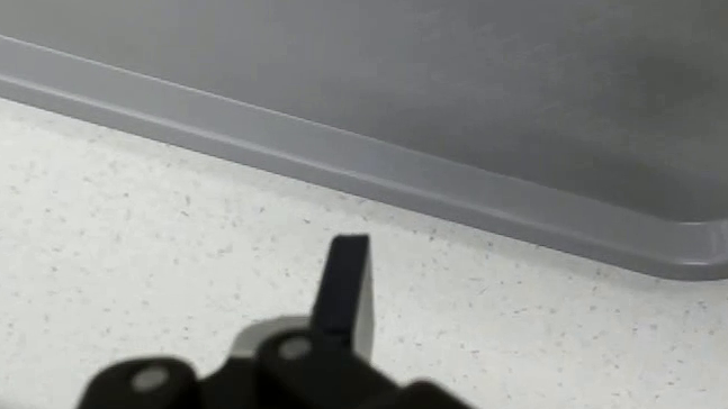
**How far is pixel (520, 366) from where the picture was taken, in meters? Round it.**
0.42 meters

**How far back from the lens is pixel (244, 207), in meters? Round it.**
0.39 meters

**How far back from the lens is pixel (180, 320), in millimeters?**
445 millimeters

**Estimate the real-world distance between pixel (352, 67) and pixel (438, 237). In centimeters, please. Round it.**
9 centimeters

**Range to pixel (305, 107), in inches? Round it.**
14 inches

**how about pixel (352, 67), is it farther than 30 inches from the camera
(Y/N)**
N

